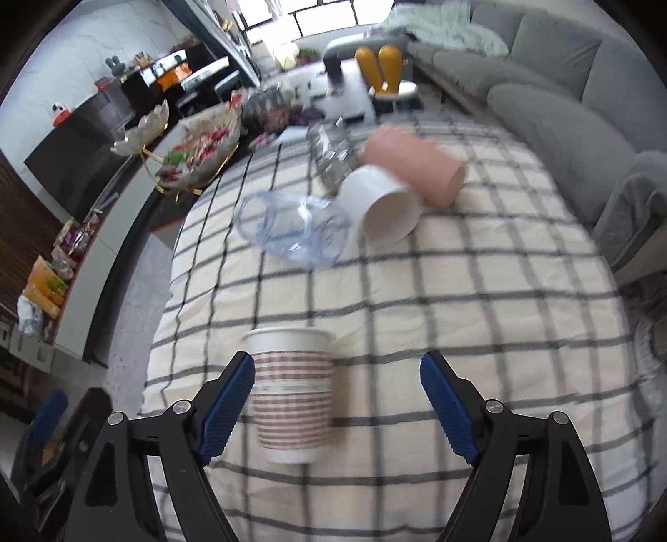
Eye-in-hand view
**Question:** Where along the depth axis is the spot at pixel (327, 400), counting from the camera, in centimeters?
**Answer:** 16.6

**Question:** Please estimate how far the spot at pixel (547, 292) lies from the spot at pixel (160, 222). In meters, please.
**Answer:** 0.865

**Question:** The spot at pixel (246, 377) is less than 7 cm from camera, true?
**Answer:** No.

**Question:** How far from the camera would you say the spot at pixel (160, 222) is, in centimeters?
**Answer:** 61.3

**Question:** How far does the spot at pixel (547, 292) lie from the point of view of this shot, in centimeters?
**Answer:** 18.7

